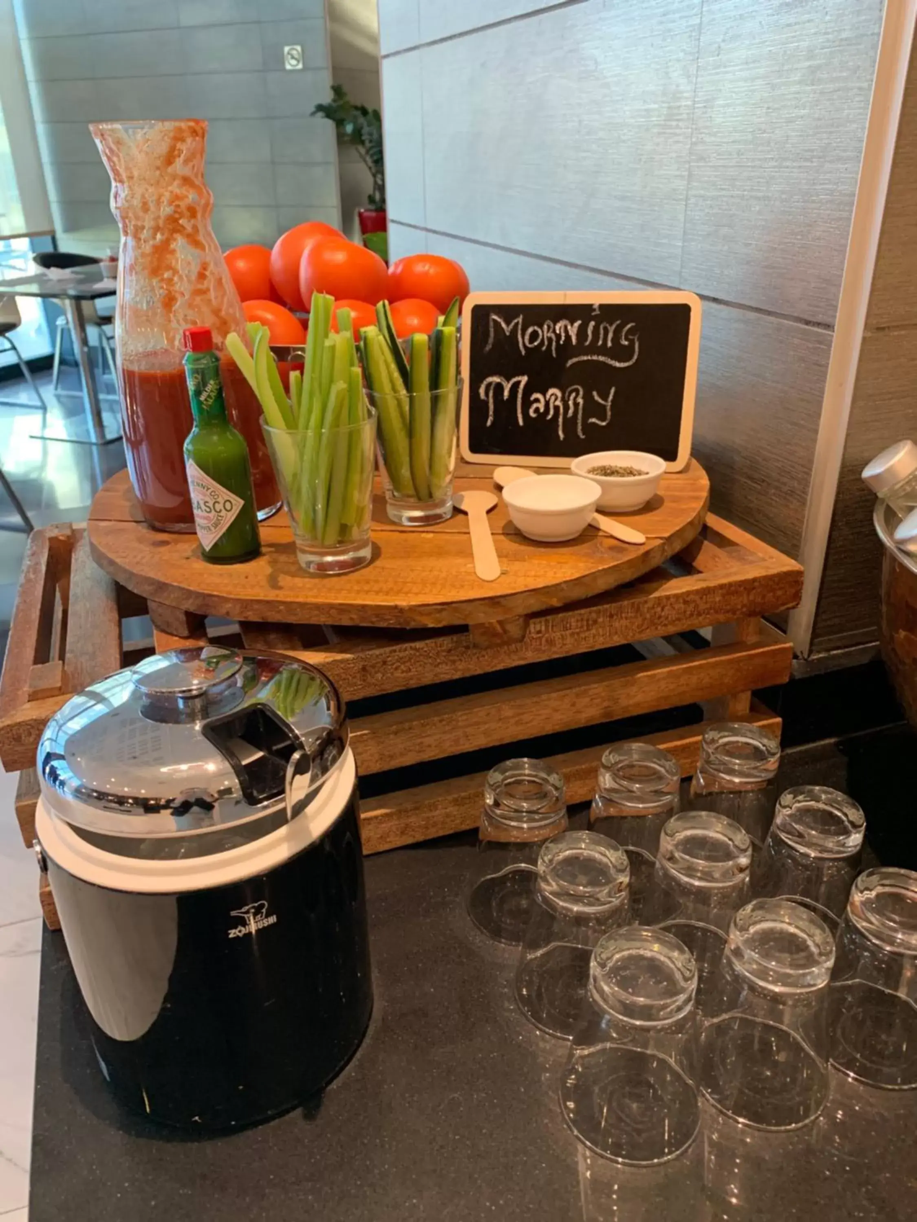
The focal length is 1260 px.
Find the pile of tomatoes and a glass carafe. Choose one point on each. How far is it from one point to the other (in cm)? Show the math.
Pile of tomatoes: pixel (342, 280), depth ≈ 94.6 cm
Glass carafe: pixel (168, 306), depth ≈ 79.3 cm
Gap across the image ≈ 11.2 cm
Depth gap = 94.6 - 79.3 = 15.3 cm
Straight-line distance = sqrt(gap across the image^2 + depth gap^2) = sqrt(11.2^2 + 15.3^2) = 19.0 cm
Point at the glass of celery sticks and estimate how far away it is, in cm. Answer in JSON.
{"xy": [319, 440], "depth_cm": 73.8}
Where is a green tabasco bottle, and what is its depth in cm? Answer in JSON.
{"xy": [218, 461], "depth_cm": 74.1}
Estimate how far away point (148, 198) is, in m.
0.768
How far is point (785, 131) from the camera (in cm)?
80.6
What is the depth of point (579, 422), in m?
0.909
